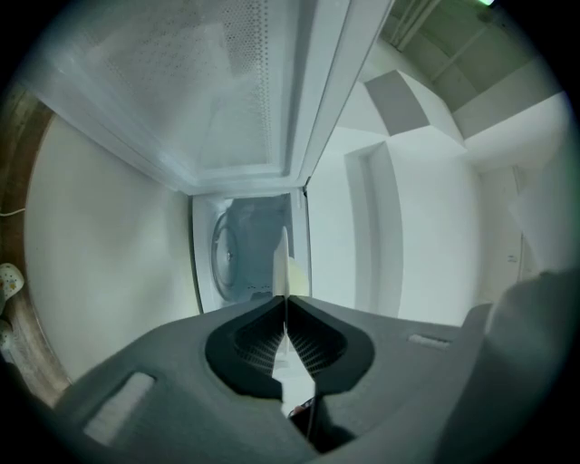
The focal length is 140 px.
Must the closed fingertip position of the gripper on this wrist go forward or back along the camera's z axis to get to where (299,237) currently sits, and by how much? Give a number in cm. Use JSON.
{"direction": "forward", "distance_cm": 15.5}

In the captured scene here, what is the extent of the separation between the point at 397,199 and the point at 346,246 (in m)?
0.321

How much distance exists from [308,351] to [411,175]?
815 mm

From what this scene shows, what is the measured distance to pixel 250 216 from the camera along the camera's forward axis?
51.4 cm

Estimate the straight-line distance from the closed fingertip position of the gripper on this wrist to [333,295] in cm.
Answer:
62.2

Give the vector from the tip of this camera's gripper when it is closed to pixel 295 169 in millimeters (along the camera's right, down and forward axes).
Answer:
(3, -141, 83)

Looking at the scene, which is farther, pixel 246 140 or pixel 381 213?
pixel 381 213

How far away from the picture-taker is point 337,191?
644 millimetres

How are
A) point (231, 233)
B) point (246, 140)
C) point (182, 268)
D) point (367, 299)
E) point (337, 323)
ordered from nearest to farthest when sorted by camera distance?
1. point (337, 323)
2. point (246, 140)
3. point (182, 268)
4. point (231, 233)
5. point (367, 299)

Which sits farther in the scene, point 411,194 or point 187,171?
point 411,194

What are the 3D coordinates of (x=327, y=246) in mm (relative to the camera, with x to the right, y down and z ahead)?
(184, 80, 628)

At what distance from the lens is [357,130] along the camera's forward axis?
467 millimetres

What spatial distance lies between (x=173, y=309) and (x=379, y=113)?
1.026 m

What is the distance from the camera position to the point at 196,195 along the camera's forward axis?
0.246 metres

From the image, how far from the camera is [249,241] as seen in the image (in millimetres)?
515

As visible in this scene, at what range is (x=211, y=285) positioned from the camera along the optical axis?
25.5 centimetres

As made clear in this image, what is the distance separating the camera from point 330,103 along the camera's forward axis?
3.51 inches

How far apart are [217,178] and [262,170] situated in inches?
2.96

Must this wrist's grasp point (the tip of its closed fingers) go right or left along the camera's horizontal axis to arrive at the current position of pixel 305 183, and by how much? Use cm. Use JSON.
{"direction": "right", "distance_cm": 2.4}

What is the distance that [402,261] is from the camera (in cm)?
49.1

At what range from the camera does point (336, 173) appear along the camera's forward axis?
2.127 ft

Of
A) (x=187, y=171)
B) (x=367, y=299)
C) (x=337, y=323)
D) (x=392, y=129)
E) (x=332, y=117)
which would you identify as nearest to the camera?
(x=337, y=323)

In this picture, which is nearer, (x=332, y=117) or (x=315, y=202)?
(x=332, y=117)

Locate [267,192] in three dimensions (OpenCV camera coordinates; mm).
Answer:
(-40, -71, 259)

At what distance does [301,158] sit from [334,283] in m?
0.617

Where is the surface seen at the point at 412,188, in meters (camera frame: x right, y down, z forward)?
(0.594, -0.192, 0.511)

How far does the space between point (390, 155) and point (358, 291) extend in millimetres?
687
